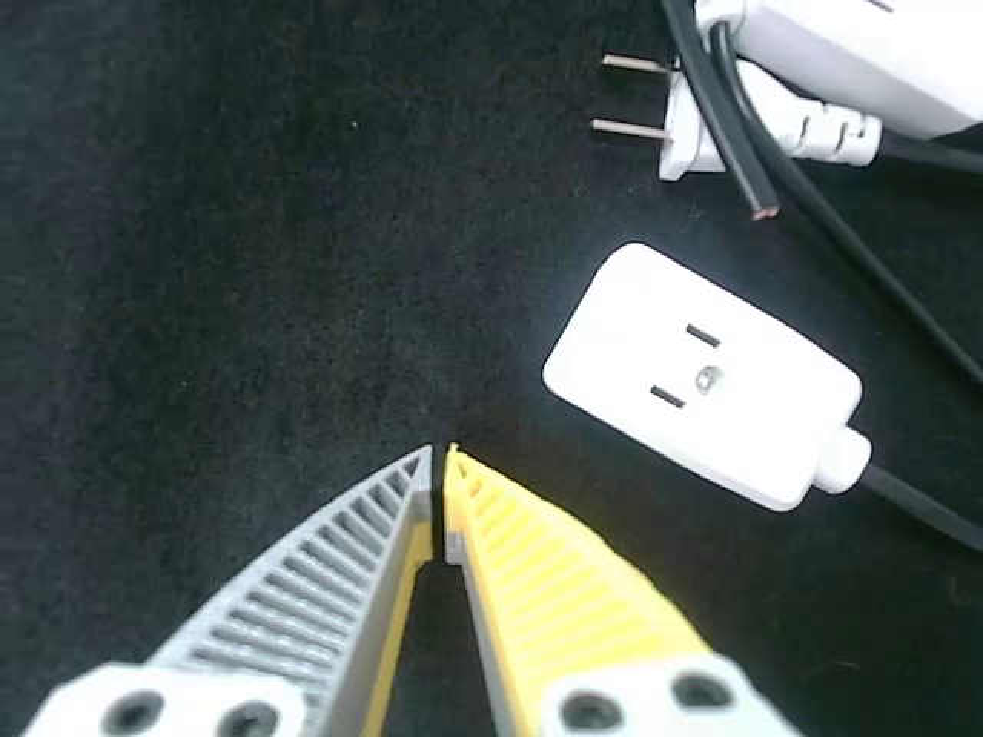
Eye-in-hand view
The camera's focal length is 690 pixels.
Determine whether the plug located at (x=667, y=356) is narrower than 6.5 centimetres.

yes

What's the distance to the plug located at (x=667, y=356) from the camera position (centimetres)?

11.4 centimetres

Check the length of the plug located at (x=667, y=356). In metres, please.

0.054 metres

